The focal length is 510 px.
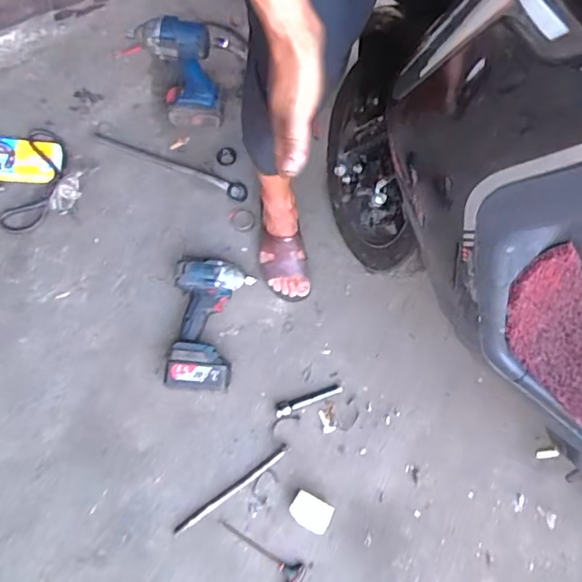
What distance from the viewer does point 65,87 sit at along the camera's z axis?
41.97 inches

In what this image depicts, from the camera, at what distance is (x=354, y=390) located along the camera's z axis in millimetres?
951

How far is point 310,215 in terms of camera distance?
3.411 feet

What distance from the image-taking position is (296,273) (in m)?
0.974

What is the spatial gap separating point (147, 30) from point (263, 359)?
1.982 ft

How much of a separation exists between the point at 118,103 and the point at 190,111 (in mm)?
160

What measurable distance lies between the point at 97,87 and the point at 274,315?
0.604 metres

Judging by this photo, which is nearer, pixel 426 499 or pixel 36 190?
pixel 426 499

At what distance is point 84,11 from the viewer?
1.078 m

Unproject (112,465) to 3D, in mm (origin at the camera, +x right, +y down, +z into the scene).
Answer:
(-319, 311, 919)

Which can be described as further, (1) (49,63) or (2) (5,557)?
(1) (49,63)

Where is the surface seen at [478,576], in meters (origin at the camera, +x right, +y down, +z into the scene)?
(0.318, 0.484, 0.874)

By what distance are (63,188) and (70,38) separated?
0.341m

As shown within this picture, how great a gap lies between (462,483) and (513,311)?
1.539ft

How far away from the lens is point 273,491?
90.5 cm

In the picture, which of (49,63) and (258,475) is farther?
(49,63)

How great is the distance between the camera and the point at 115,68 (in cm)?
107.1

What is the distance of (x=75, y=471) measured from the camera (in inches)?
36.08

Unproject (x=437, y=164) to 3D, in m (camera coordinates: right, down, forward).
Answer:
(0.162, -0.140, 0.568)

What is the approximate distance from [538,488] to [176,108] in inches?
38.86

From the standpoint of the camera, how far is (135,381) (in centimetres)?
95.0
